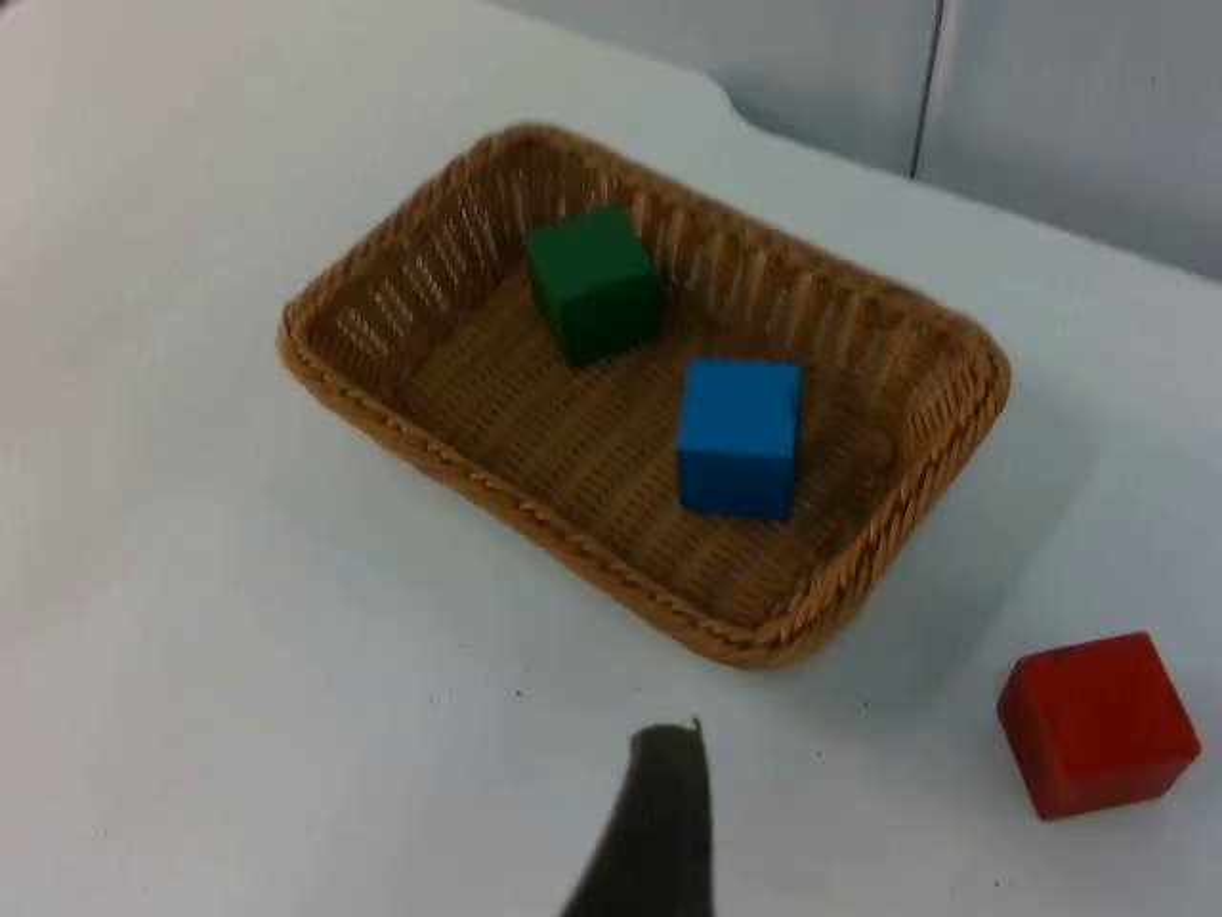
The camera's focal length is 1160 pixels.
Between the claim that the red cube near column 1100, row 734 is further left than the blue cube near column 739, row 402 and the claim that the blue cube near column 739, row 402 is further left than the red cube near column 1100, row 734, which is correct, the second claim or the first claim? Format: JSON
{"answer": "the second claim"}
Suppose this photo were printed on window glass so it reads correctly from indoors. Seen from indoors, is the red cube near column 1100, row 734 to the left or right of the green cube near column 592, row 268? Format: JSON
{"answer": "right"}
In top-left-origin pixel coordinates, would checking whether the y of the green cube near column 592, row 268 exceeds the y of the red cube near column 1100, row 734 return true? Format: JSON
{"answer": "no"}
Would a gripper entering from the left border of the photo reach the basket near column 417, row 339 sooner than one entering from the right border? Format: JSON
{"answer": "yes"}
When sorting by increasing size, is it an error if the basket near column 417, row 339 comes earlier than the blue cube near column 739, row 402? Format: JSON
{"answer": "yes"}
